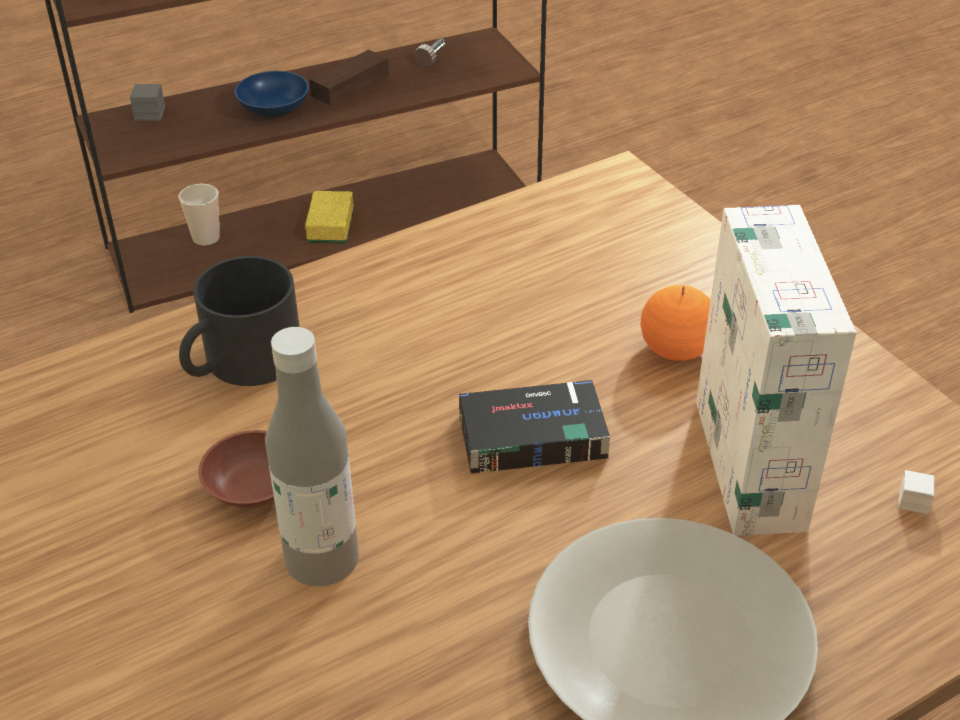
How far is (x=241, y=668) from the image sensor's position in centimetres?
97.2

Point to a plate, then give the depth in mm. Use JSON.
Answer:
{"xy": [671, 626], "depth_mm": 994}

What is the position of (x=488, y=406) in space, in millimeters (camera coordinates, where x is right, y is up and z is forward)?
(7, -41, 1144)

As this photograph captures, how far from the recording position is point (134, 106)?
2.176 m

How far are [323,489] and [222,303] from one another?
343 mm

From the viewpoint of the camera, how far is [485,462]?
3.655 feet

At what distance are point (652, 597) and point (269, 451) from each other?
31.9 centimetres

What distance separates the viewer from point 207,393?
47.28 inches

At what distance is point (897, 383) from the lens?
120.5 cm

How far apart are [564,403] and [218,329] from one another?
1.043 ft

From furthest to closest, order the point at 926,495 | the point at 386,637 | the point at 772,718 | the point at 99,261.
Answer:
the point at 99,261 → the point at 926,495 → the point at 386,637 → the point at 772,718

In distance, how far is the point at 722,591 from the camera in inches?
40.06

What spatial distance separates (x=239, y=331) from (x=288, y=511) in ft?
0.798

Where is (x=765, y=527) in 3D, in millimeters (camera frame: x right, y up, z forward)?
(234, -137, 1061)

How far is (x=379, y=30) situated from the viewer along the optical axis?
302.5cm

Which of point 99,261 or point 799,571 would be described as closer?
point 799,571

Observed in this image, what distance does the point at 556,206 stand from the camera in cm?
142.5

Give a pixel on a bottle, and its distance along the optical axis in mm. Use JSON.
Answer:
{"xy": [309, 468], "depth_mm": 942}

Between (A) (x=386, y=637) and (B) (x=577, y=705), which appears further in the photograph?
(A) (x=386, y=637)
